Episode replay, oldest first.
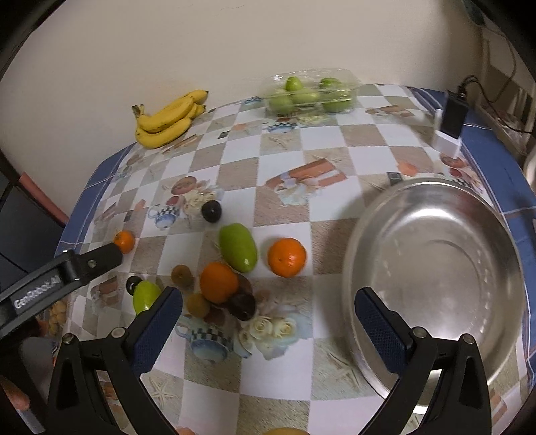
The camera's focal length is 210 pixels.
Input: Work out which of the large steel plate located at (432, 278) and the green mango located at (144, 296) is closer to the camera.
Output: It looks like the large steel plate is nearer.
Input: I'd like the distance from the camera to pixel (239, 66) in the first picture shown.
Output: 371 mm, roughly.
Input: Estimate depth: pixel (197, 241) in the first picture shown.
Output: Close to 252 mm.
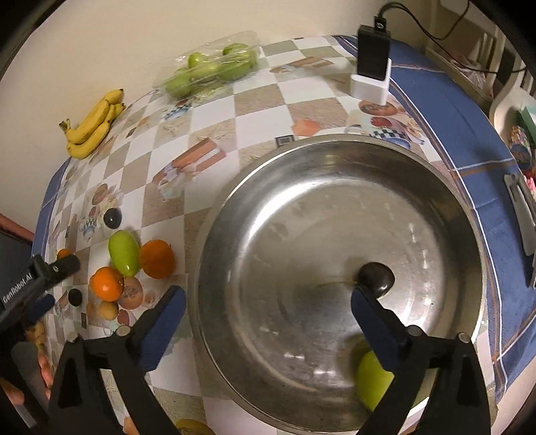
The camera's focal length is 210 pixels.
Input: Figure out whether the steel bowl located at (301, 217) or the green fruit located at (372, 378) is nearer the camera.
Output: The green fruit, I think.
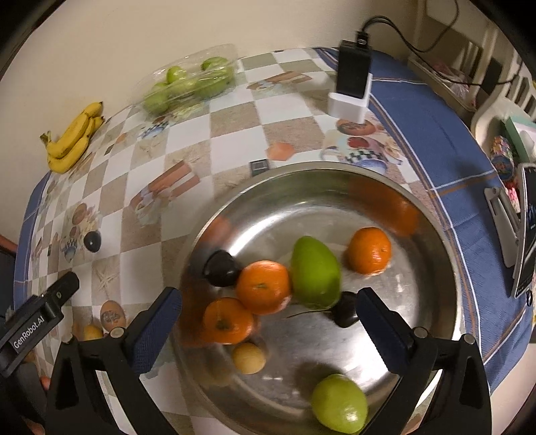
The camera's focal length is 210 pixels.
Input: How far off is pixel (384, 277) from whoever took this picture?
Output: It's 150 mm away.
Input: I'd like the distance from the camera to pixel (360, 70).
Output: The depth is 153 mm.
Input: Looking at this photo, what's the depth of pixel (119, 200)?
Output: Looks like 226 mm.
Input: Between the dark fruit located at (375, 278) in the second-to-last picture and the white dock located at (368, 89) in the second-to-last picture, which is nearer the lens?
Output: Should be the dark fruit.
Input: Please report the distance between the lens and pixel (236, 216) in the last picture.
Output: 167 mm or so.
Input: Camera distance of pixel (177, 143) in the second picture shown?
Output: It's roughly 240 mm from the lens.
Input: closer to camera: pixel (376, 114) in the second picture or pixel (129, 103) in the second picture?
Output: Pixel (376, 114) in the second picture is closer.
